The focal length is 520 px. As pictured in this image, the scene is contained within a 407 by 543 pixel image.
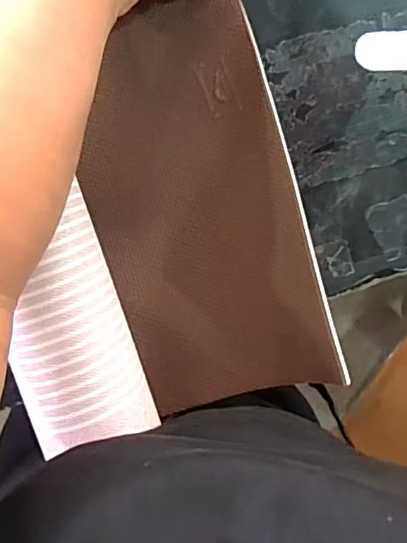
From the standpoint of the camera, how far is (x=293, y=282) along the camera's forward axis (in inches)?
14.70

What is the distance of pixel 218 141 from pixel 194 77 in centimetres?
5.2

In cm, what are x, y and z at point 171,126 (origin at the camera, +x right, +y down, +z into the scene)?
(-2.4, -11.1, 38.1)

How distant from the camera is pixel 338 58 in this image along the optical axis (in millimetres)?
410

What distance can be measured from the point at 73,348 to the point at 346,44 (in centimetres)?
31.6

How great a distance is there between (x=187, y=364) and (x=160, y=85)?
0.692ft

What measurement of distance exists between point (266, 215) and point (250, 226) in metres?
0.01

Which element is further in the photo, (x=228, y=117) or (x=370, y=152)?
(x=370, y=152)

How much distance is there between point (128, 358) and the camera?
344 millimetres

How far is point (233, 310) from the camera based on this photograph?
15.60 inches

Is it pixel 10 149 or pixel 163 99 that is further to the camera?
pixel 163 99

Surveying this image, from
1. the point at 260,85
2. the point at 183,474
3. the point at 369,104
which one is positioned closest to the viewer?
the point at 183,474

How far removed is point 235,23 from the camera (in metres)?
0.37

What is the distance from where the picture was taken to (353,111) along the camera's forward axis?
41.8cm

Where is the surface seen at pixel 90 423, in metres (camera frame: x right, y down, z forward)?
(-0.072, 0.093, 0.332)

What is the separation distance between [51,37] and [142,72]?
142 millimetres

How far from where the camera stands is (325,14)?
1.321 ft

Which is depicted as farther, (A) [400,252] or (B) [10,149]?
(A) [400,252]

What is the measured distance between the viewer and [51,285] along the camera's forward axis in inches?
12.23

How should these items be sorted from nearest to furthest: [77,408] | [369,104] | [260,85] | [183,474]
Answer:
1. [183,474]
2. [77,408]
3. [260,85]
4. [369,104]

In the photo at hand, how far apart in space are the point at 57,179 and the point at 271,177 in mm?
175

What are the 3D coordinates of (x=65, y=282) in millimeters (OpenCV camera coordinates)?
(-86, 6, 315)

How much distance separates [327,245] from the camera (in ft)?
1.43
